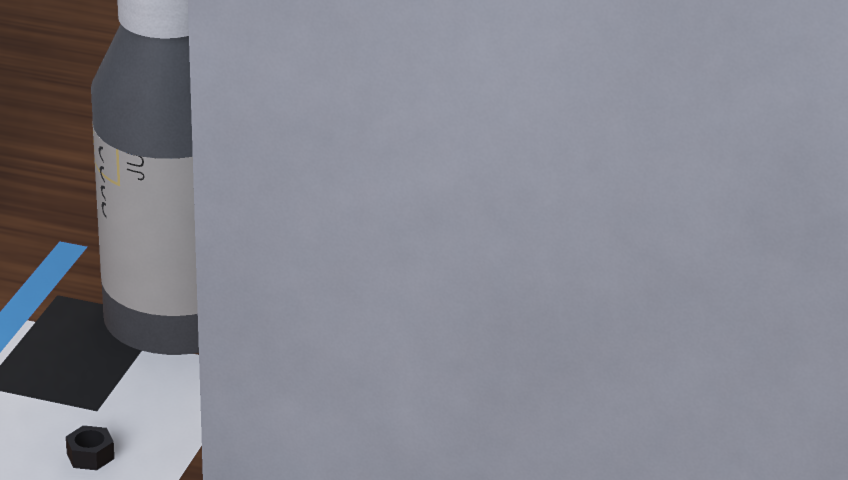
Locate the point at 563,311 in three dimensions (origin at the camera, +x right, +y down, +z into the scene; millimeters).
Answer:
(34, 17, 620)

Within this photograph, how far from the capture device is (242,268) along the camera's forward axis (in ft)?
2.136

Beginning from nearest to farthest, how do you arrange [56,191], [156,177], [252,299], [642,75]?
[642,75]
[252,299]
[156,177]
[56,191]

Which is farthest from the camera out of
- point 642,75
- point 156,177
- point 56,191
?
point 56,191

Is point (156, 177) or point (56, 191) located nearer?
point (156, 177)

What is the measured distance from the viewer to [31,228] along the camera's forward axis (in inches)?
34.42

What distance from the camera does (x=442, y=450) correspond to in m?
0.656

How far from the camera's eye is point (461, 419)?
648 mm

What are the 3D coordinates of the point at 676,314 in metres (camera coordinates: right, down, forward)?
(0.060, 0.018, 0.608)

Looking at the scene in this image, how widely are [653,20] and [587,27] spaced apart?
16mm

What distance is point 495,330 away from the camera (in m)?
0.630

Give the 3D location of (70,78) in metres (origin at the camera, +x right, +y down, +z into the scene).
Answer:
(-0.135, -0.062, 0.967)

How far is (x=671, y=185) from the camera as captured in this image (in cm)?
59.1

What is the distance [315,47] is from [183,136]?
168 millimetres

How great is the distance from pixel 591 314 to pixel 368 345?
0.064 m

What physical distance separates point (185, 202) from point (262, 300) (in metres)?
0.134

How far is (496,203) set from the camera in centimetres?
61.2

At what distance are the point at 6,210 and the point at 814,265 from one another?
0.380 metres

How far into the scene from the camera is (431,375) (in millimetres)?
645

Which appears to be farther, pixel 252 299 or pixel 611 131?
pixel 252 299

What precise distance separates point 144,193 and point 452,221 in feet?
0.611

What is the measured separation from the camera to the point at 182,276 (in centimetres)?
79.5
